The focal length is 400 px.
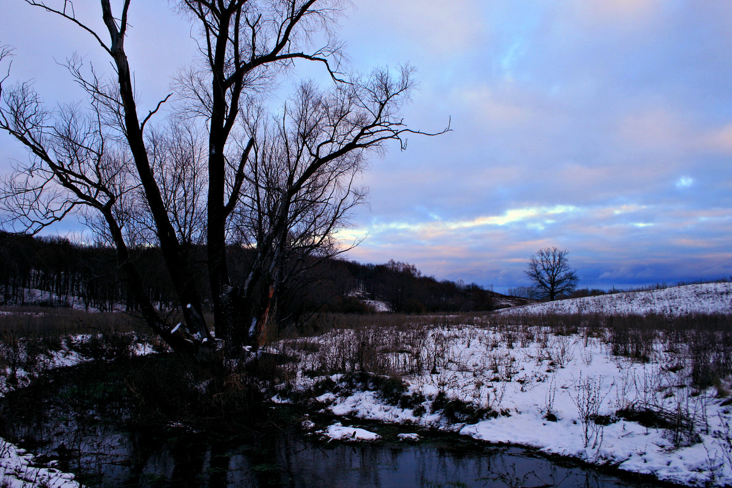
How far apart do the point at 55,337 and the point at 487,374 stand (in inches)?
642

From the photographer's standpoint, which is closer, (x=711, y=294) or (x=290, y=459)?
(x=290, y=459)

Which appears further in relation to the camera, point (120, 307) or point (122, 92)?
point (120, 307)

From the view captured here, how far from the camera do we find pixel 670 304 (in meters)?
29.9

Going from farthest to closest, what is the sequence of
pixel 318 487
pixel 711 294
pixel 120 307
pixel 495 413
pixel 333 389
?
pixel 120 307 > pixel 711 294 > pixel 333 389 > pixel 495 413 > pixel 318 487

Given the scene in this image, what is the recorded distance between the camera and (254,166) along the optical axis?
1269 cm

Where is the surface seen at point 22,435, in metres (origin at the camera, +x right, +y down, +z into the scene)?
(-6.26, 3.49, 7.20)

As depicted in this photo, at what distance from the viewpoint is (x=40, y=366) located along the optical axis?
41.1 feet

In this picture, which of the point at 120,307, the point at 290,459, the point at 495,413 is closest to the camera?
the point at 290,459

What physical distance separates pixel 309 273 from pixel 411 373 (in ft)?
24.8

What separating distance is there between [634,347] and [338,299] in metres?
31.9

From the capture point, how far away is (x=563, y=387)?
8.36 meters

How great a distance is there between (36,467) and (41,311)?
103 feet

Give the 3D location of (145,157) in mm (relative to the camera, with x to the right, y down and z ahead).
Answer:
(-5764, -2262, 10307)

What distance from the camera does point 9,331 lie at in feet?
48.9

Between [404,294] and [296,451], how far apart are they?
7386 centimetres

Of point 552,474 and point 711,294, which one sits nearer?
point 552,474

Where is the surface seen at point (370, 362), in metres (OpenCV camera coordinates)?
(0.13, 3.13, 10.45)

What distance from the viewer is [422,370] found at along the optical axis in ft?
33.4

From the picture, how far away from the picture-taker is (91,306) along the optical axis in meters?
58.4

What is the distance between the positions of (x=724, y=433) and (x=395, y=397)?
561 cm

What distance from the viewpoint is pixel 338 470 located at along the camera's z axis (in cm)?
601

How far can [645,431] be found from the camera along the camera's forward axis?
633 centimetres
